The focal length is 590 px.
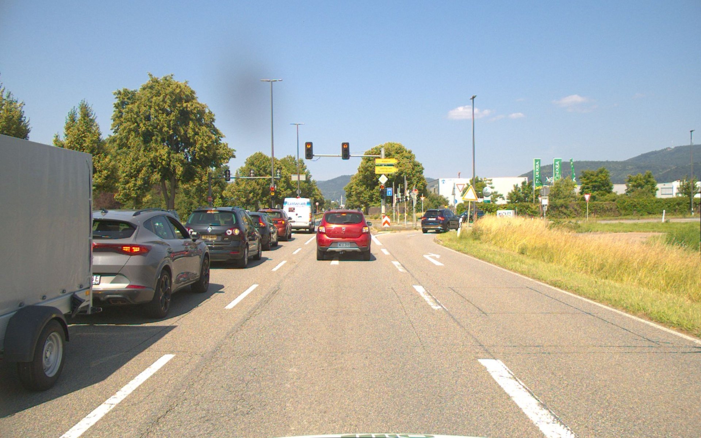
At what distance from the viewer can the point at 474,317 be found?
8.54 metres

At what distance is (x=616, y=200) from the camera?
75.1 meters

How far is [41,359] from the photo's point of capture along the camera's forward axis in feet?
15.6

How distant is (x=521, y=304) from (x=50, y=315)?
7.19m

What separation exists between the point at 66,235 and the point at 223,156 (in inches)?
2602

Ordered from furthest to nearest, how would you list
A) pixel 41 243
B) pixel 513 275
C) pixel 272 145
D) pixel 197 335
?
1. pixel 272 145
2. pixel 513 275
3. pixel 197 335
4. pixel 41 243

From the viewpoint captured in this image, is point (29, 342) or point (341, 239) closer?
point (29, 342)

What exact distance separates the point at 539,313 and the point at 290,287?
5.24 m

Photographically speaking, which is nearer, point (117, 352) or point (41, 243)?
point (41, 243)

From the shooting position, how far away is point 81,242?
237 inches

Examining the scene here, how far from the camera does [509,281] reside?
42.2ft

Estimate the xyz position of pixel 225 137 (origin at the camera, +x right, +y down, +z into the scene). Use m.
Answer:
(-16.17, -9.21, 72.64)

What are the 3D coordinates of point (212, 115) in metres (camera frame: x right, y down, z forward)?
(-17.28, -11.48, 70.71)

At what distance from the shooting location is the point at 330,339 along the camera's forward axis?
7.05 meters

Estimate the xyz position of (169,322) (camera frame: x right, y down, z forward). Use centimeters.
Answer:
(-257, 141, 814)

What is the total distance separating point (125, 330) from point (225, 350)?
1775 mm

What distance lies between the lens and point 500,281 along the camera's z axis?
13.0 meters

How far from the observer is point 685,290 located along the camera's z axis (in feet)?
38.7

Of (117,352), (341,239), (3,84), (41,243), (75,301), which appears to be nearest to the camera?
(41,243)

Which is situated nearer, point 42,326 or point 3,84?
point 42,326

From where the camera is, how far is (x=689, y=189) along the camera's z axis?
73924mm

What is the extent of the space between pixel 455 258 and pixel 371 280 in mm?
6909

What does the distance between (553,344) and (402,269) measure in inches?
352
